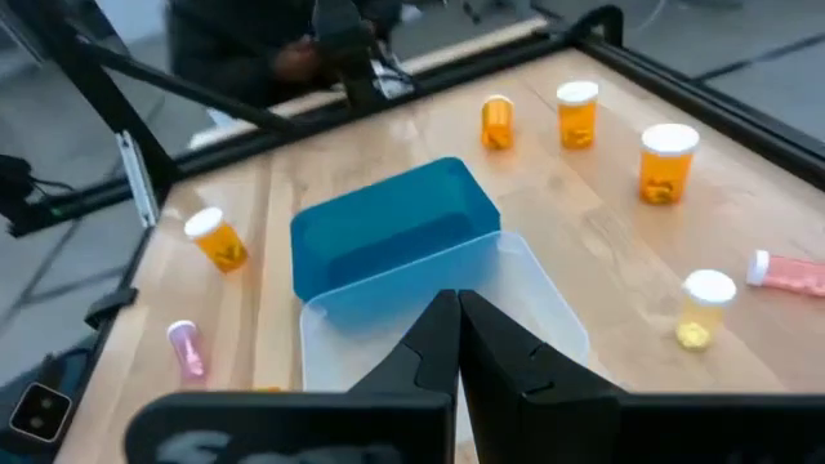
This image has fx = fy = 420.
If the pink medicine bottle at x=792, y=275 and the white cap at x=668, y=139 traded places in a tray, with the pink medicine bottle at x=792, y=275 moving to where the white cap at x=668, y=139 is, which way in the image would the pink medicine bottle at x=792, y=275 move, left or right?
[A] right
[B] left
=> [B]
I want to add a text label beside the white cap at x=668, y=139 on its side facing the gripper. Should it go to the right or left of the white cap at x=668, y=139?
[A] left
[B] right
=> [A]
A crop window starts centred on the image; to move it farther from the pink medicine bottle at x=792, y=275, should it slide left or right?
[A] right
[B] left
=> [B]
